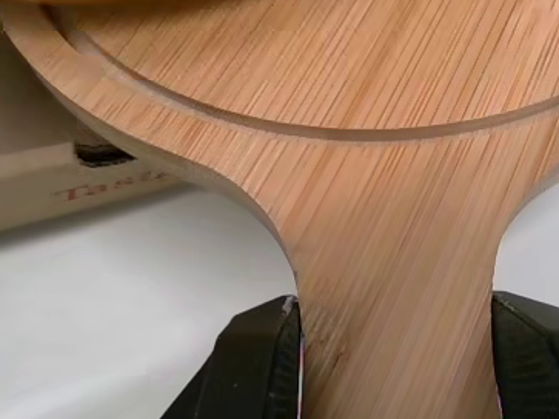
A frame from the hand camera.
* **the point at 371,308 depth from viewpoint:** 0.097 meters
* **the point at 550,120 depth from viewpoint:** 0.113 meters
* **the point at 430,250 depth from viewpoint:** 0.101 meters
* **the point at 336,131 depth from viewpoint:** 0.115 meters
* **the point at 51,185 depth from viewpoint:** 0.171 meters
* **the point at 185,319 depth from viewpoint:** 0.196 meters
